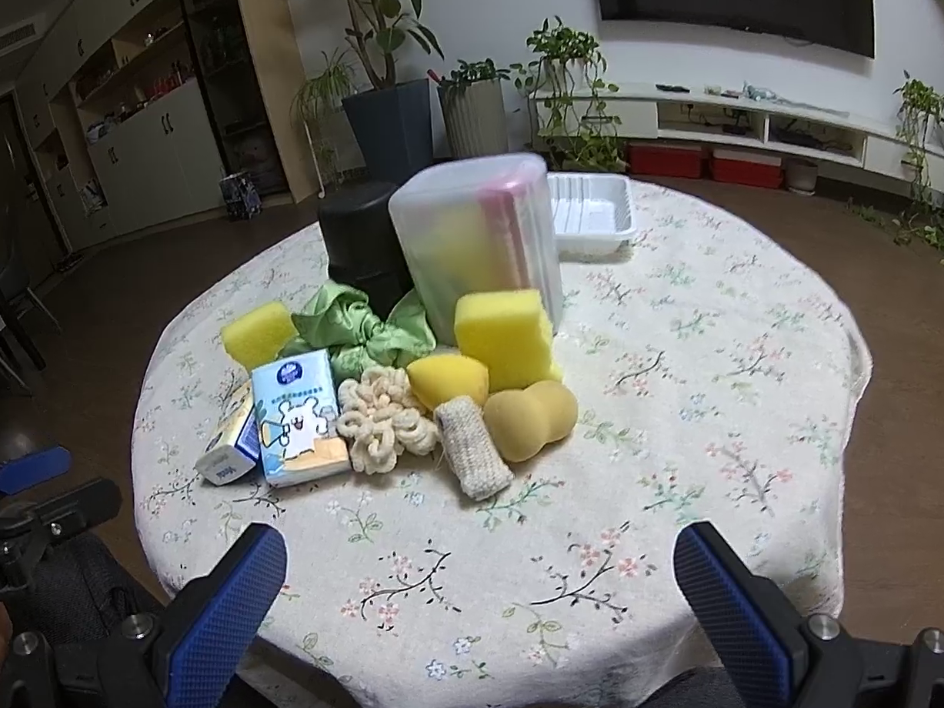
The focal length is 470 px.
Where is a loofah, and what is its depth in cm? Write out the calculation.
Location: (381, 418)
Endpoints: (343, 436), (415, 402)
Span in pixels = sqrt((415 - 343)^2 + (436 - 402)^2) = 80 px
Physical span: about 4.7 cm
Distance from the camera = focal length * physical span / span in pixels = 470 * 4.7 / 80 = 27.6 cm
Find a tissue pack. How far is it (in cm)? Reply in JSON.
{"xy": [295, 394], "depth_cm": 27.4}
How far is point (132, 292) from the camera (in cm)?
202.8
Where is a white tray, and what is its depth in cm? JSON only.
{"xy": [594, 210], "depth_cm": 53.0}
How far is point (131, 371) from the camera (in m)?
1.421
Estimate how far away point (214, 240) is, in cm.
227.9
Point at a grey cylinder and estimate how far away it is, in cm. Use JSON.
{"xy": [475, 116], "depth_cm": 178.4}
